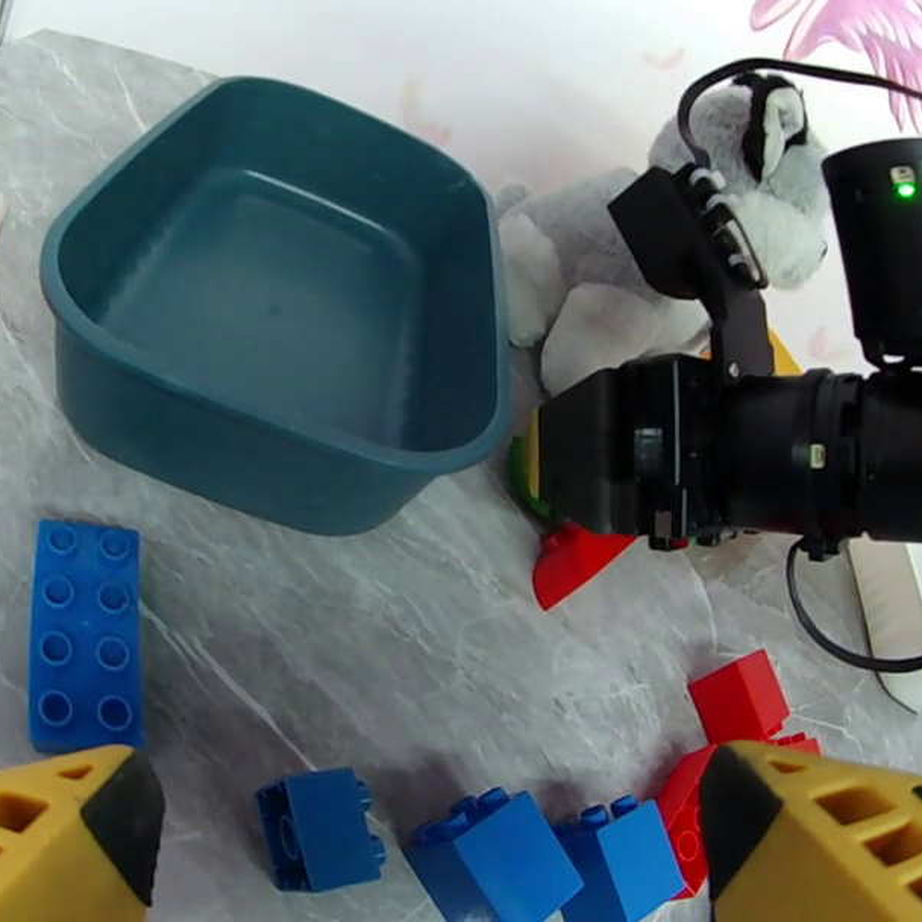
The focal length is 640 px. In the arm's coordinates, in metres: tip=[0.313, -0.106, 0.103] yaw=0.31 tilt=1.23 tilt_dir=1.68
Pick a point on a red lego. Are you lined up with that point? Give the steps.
Red lego: at (740, 702)
Going straight down, the gripper lands at: (307, 829)
Error right in the picture ≈ 0.198 m
Error up in the picture ≈ 0.061 m
Picture right, in the arm's axes = (cos(yaw), sin(yaw)) = (cos(0.31), sin(0.31)) = (0.952, 0.305)
Picture up, in the arm's axes = (-sin(yaw), cos(yaw)) = (-0.305, 0.952)
Move = error right × picture right + error up × picture up = 0.198 × (0.952, 0.305) + 0.061 × (-0.305, 0.952) = (0.170, 0.118) m
Target = tip + move = (0.313, -0.106) + (0.170, 0.118) = (0.483, 0.012) m
Length of the move = √(0.170² + 0.118²) = 0.207 m
Lined up (within 0.02 m)? 0.207 ≥ 0.02, so no
